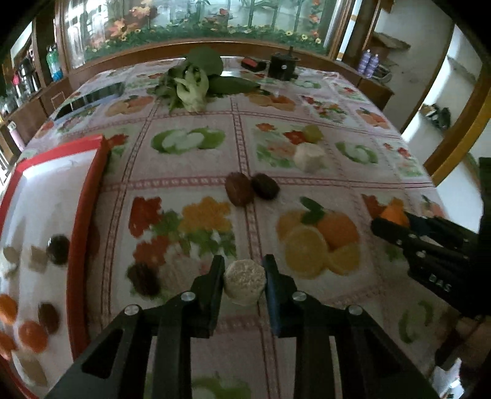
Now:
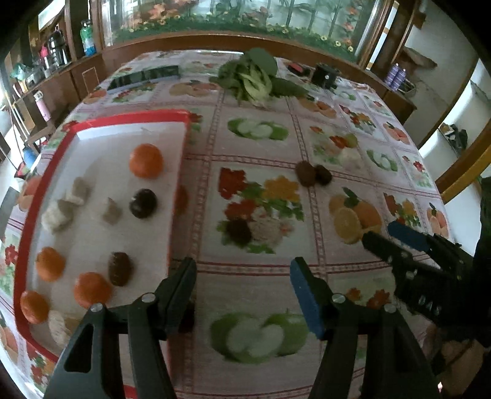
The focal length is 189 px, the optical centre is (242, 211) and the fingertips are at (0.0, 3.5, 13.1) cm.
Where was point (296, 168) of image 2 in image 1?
[226, 183]
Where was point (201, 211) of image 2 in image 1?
[111, 255]
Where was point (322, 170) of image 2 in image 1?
[261, 180]
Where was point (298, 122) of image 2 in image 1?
[240, 123]
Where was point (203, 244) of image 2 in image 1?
[112, 297]
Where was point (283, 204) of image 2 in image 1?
[207, 236]
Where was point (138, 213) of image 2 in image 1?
[55, 261]
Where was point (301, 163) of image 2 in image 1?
[231, 176]
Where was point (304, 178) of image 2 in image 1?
[235, 196]
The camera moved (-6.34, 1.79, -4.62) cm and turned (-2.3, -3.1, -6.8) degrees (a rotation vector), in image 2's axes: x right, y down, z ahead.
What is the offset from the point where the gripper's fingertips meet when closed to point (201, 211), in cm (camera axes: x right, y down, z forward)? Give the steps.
Match in image 1: (111, 255)
Lens distortion: too large to triangulate
Depth by eye ≈ 17.5 cm
Right of the camera = (x - centre x) * depth / focal length = (201 - 242) * 17.5 / 189 = -3.8 cm
Down from the camera = (y - centre y) * depth / focal length = (211 - 211) * 17.5 / 189 = 0.0 cm
Offset = (right, down, depth) - fingertips = (-3.8, 0.0, 17.5) - (0.0, 3.5, 13.1) = (-3.8, -3.5, 4.4) cm
Is that point where the fingertips would close? no
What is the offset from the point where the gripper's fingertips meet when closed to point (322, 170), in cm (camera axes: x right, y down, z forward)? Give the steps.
Match in image 1: (261, 180)
Lens distortion: too large to triangulate
Depth by eye ≈ 20.0 cm
Right of the camera ≈ 9.1 cm
Down from the camera ≈ -4.7 cm
Offset = (right, down, depth) - fingertips = (9.1, -4.7, 20.0) - (0.0, 3.5, 13.1) = (9.1, -8.2, 6.9) cm
Is that point where the fingertips would close? no
